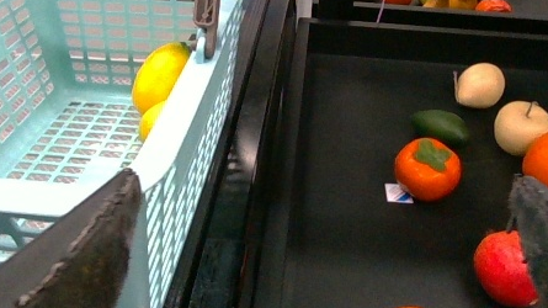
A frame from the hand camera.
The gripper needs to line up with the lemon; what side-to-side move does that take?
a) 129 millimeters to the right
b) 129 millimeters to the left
b
